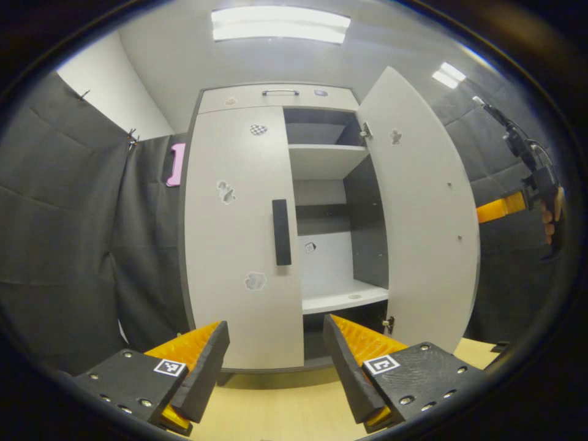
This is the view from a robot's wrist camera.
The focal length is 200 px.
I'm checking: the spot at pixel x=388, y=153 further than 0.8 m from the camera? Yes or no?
no
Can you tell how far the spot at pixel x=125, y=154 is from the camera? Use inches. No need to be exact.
34 in
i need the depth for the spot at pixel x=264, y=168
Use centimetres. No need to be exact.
45 cm
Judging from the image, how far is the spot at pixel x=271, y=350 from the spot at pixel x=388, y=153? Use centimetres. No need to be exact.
63 cm
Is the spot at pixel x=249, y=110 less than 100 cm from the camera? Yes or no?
yes
